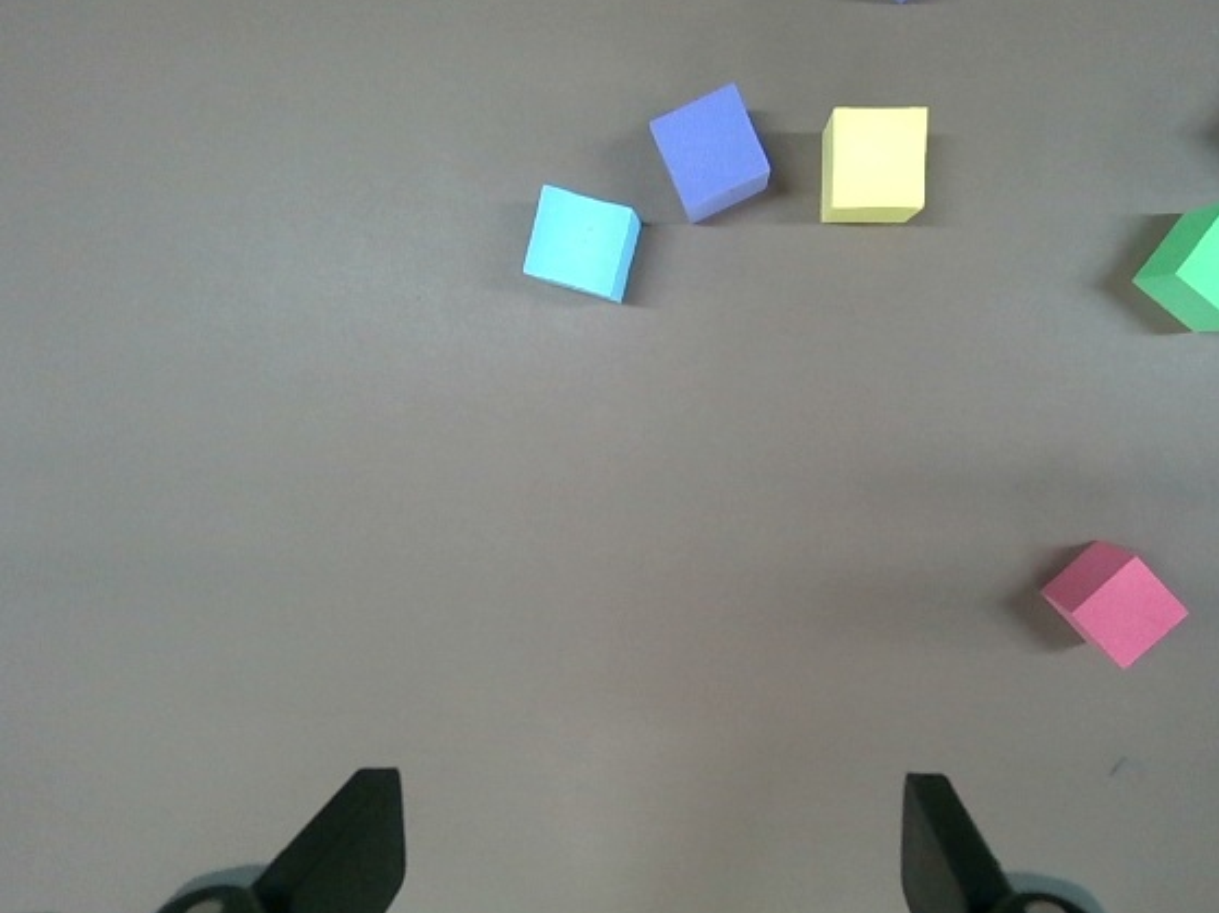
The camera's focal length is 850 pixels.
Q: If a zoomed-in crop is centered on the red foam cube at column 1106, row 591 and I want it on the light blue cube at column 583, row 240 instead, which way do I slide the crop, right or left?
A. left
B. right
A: A
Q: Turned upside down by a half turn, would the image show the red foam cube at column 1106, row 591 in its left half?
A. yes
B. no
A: A
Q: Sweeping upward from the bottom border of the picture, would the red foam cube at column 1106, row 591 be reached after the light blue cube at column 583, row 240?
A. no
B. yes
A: A
